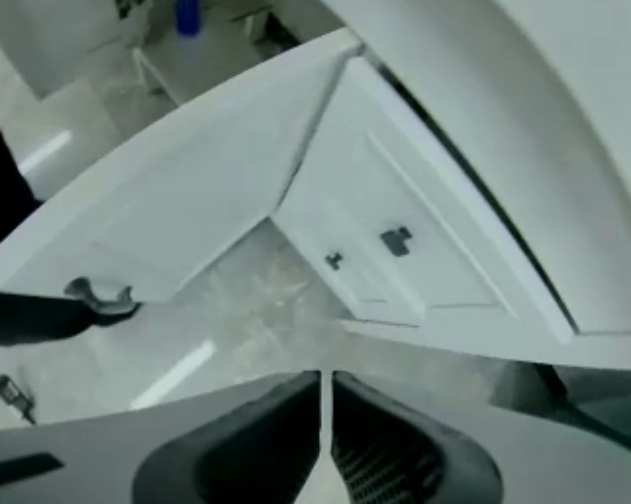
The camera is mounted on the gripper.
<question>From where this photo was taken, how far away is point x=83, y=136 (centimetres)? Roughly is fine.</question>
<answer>73 centimetres</answer>
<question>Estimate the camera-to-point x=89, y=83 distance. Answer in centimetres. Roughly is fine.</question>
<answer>75 centimetres</answer>
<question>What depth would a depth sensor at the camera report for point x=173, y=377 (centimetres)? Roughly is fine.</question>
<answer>73 centimetres</answer>
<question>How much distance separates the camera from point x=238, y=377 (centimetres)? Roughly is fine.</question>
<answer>76 centimetres</answer>
